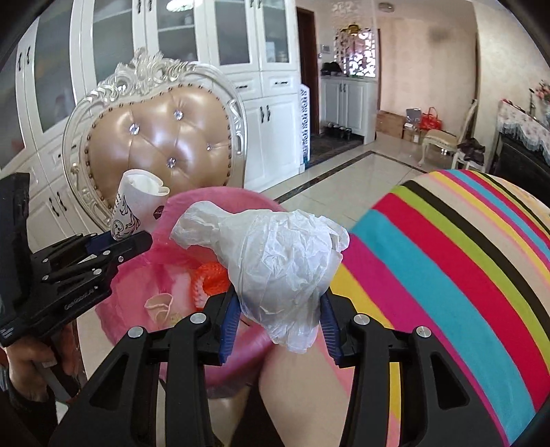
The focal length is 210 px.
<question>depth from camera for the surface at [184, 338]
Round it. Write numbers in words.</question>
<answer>six centimetres</answer>
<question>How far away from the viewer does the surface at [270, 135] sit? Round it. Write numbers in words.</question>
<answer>one hundred sixty centimetres</answer>
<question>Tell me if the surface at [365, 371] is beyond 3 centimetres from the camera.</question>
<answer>yes</answer>
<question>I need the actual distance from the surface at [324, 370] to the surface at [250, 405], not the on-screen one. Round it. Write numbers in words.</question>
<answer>seven centimetres</answer>
